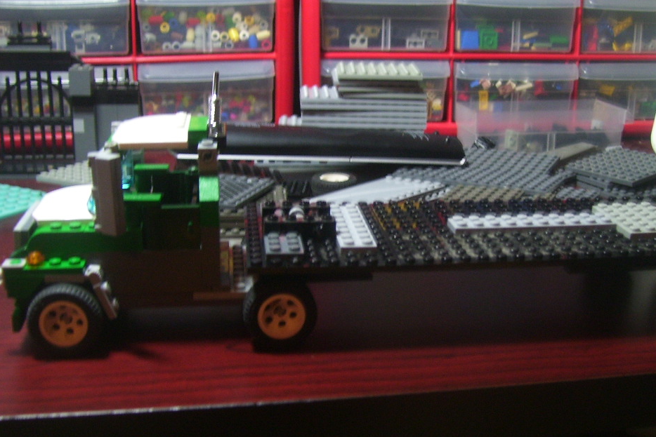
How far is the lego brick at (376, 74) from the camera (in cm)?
70.3
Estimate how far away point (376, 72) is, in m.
0.701
